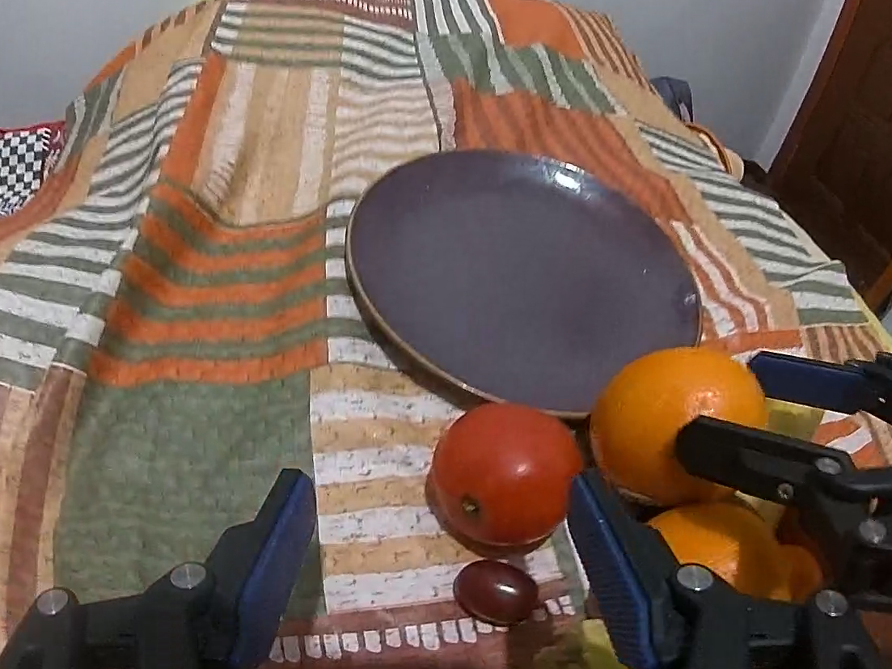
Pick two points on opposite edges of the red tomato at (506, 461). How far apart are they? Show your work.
Physical size ≈ 4.8 cm
Edge pixels: (478, 541), (527, 406)
Apparent size = √((527 - 478)² + (541 - 406)²) = 144 px
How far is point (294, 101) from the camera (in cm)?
34.8
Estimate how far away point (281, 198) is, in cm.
29.1
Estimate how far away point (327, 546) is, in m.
0.16
